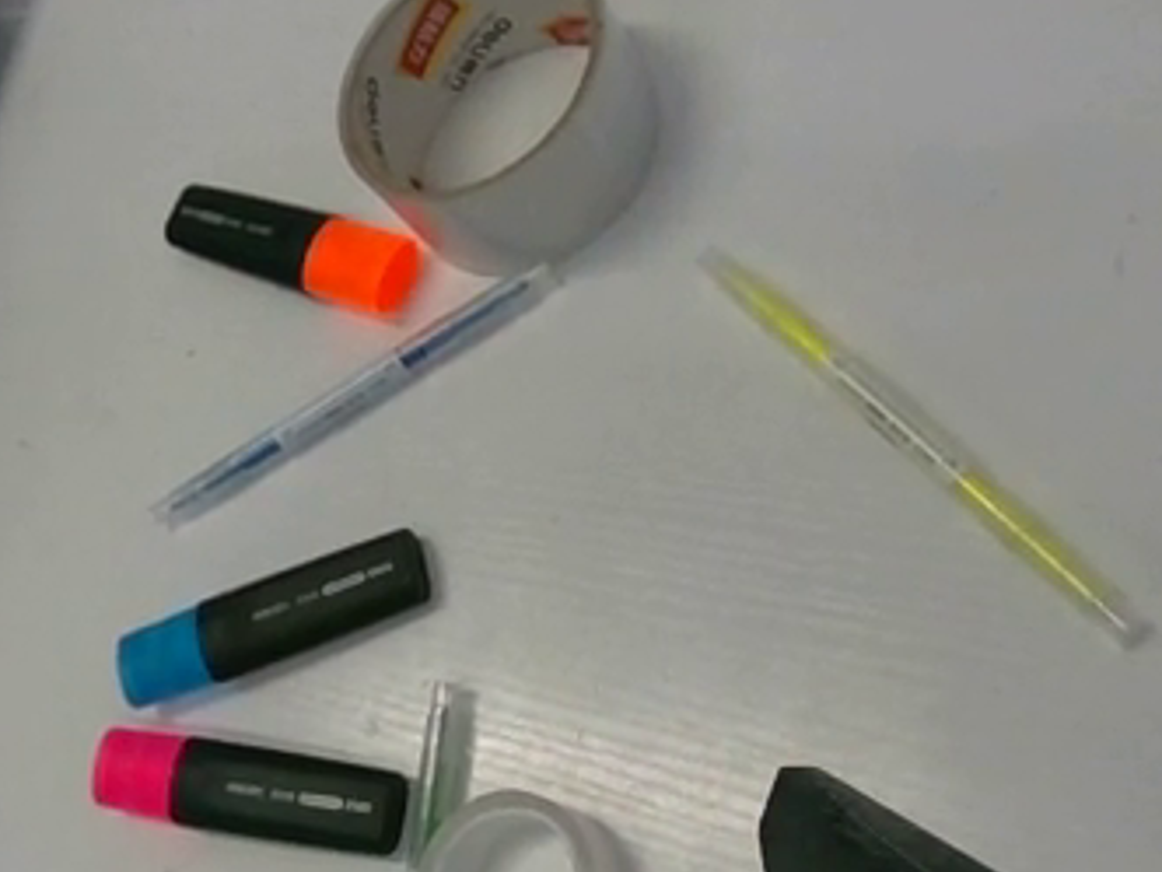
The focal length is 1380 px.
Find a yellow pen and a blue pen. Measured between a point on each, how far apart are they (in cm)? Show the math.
Yellow pen: at (883, 400), depth ≈ 34.9 cm
Blue pen: at (495, 309), depth ≈ 41.7 cm
Gap across the image ≈ 10.3 cm
Depth gap = 41.7 - 34.9 = 6.8 cm
Distance = √(gap across the image² + depth gap²) = √(10.3² + 6.8²) = 12.3 cm
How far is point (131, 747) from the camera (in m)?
0.422
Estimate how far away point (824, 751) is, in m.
0.336
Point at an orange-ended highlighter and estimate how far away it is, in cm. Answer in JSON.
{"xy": [344, 260], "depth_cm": 43.1}
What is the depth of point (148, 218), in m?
0.504
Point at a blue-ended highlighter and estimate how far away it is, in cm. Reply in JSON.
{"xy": [274, 618], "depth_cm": 40.9}
